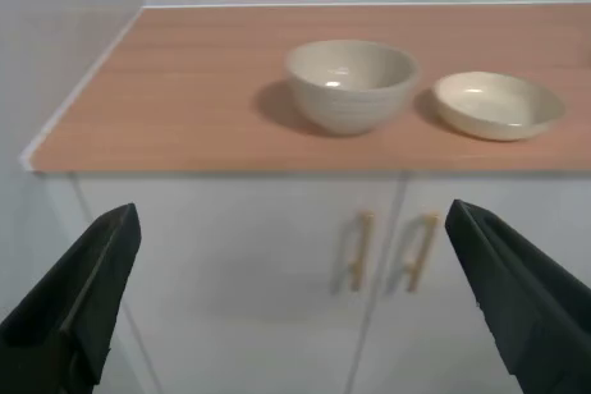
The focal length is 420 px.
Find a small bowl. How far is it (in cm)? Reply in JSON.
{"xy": [352, 76], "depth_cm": 52.3}
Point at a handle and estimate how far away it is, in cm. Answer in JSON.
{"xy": [415, 267], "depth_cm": 58.2}
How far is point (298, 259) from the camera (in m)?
0.587
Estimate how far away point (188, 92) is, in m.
0.586
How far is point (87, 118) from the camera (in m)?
0.521
